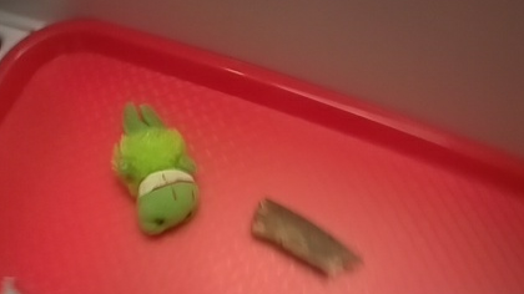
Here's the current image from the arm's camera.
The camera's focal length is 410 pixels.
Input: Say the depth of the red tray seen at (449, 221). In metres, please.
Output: 0.251 metres
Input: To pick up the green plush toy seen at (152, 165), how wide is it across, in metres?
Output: 0.040 metres
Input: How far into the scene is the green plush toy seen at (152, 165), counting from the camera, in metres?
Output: 0.229 metres
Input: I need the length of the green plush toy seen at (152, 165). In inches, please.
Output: 3.1 inches
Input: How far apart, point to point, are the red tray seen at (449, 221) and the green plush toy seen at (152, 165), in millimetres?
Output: 182 millimetres
